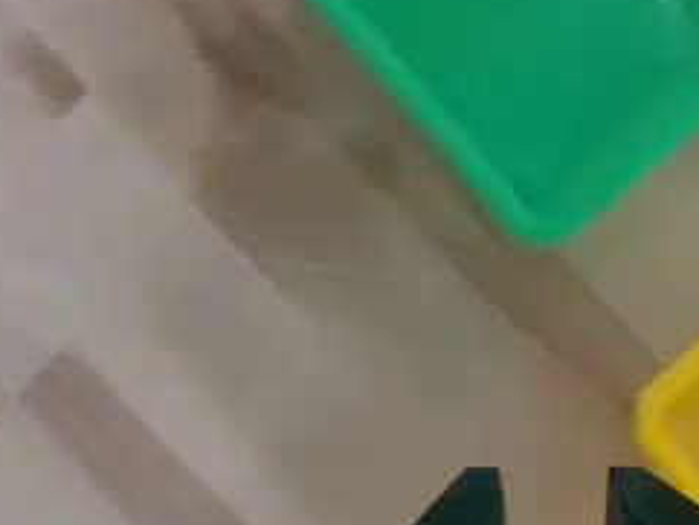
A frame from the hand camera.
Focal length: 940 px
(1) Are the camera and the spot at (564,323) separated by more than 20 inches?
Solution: No
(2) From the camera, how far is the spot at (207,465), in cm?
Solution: 22.7
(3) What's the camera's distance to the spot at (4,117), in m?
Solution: 0.247
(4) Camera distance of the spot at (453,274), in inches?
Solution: 9.1
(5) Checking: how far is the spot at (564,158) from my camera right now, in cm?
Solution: 23.5
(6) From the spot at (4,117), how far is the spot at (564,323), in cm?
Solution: 14.5
